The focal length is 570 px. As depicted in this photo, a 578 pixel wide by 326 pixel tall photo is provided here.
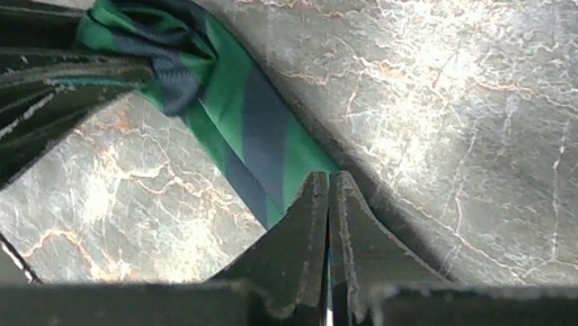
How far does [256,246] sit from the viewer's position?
0.096 m

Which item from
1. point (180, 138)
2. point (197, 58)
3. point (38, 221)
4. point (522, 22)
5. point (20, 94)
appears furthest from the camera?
point (38, 221)

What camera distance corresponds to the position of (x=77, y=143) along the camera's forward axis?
30.8 centimetres

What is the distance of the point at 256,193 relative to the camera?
0.742 ft

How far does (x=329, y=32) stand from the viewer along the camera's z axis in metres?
0.197

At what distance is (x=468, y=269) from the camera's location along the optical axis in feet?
0.603

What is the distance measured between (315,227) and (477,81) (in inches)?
3.60

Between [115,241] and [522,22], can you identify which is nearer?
[522,22]

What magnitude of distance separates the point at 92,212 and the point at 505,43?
234 mm

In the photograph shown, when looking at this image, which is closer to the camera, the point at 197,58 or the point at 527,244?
the point at 527,244

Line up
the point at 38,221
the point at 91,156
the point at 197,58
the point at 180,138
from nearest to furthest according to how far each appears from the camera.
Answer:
the point at 197,58
the point at 180,138
the point at 91,156
the point at 38,221

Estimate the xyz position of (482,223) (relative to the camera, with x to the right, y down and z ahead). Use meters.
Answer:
(0.062, 0.019, 0.177)

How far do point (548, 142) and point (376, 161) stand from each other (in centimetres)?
5.9

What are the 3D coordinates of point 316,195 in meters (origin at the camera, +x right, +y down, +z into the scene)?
(0.006, 0.007, 0.123)

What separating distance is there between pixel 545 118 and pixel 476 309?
0.467 feet

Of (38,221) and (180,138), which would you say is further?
(38,221)

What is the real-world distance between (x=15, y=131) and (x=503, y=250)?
0.567ft

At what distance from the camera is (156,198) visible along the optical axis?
0.906ft

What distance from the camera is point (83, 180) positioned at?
0.312 m

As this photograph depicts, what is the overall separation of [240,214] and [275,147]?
1.76 inches

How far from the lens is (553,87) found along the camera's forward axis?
0.155 m

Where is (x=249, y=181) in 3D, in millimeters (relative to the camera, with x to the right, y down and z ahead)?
(-15, 7, 226)

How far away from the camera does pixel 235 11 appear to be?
0.222m
